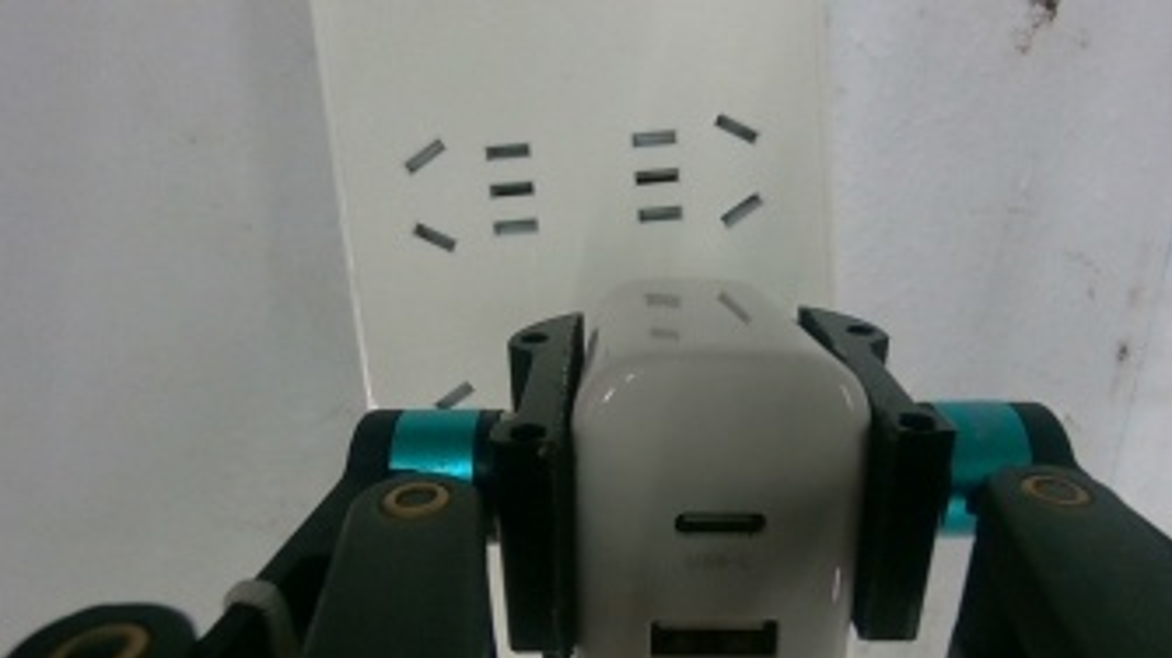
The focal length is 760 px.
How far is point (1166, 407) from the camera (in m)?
0.170
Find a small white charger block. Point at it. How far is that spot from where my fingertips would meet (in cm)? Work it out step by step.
Where the fingertips would meet: pixel (688, 463), depth ≈ 11.2 cm
Small white charger block: pixel (718, 411), depth ≈ 6.2 cm
Ahead = object depth − fingertip depth = 6.2 − 11.2 = -5.0 cm
Right of the fingertips ≈ -0.2 cm
Down from the fingertips ≈ -0.7 cm
Distance = √(ahead² + right² + down²) = √((-5.0)² + (-0.2)² + (-0.7)²) = 5.1 cm
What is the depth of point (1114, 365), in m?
0.168
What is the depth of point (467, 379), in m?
0.137
